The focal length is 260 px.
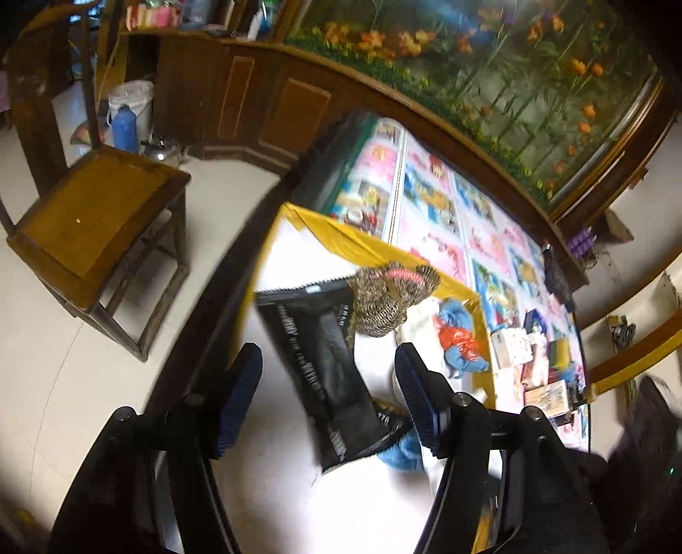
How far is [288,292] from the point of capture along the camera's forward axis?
0.573 ft

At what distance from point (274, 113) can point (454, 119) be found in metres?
0.93

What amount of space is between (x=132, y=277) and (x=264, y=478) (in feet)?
1.94

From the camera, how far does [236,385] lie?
8.3 cm

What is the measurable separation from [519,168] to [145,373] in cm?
199.2

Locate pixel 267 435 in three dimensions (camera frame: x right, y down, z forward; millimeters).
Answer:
(-39, 99, 144)

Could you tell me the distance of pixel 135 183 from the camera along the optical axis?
498 mm

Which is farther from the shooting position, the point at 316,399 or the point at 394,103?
the point at 394,103

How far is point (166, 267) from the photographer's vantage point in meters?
0.87

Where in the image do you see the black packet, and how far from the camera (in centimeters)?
(317, 362), 14.9 centimeters

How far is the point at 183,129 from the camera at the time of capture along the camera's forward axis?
1134mm

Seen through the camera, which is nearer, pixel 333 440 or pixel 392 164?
pixel 333 440

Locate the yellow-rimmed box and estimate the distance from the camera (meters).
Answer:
[362,245], 0.215 meters

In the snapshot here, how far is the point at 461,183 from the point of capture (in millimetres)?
555

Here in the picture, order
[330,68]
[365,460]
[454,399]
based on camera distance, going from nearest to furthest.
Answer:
[454,399] → [365,460] → [330,68]

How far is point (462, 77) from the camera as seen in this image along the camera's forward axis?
0.86 metres

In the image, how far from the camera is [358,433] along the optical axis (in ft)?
0.45

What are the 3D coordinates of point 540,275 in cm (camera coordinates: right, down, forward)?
(56.2, -1.2, 53.0)

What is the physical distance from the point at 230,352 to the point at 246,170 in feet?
4.74
